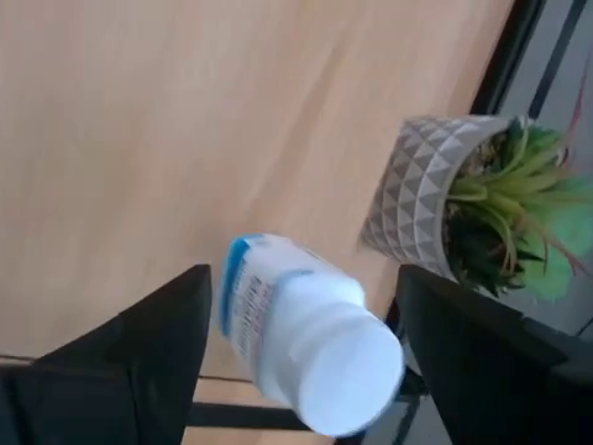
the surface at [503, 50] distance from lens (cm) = 43.0
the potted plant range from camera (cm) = 26.4
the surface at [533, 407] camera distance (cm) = 6.2
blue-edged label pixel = [252, 292]
